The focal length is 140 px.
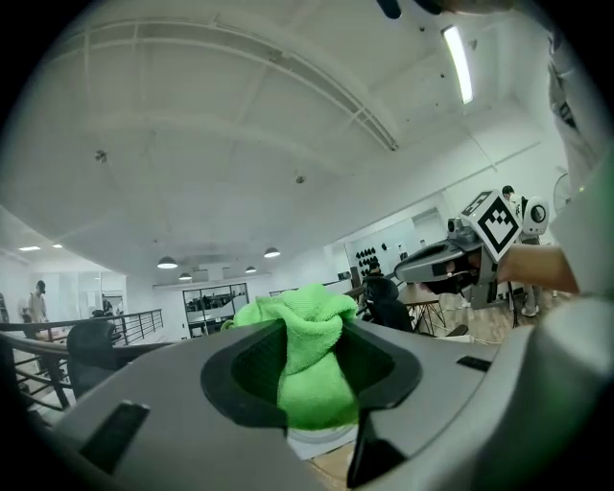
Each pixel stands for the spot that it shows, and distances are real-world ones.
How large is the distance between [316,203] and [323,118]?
2.668 meters

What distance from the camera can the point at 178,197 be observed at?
2.860m

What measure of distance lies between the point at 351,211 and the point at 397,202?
1.189m

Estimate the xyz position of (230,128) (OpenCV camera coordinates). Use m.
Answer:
(-1.296, -1.978, 1.864)

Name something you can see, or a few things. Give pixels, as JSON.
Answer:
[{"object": "green cloth", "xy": [312, 358]}]

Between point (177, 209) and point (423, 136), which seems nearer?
point (423, 136)

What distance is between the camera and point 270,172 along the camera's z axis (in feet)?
10.209

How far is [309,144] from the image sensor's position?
8.497ft

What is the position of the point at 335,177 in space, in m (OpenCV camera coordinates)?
(0.761, -1.879, 3.767)

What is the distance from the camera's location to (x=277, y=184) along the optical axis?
11.710 ft

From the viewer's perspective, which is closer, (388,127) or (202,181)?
(388,127)

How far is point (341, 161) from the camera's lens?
320.4 cm

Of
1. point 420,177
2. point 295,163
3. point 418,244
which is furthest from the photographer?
point 418,244

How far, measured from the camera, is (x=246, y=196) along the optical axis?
3.663m

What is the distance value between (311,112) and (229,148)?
5.322ft

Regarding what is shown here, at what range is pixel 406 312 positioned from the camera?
2.513ft

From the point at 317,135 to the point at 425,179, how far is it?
7.653 ft

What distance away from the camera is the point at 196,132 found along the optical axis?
1704 mm
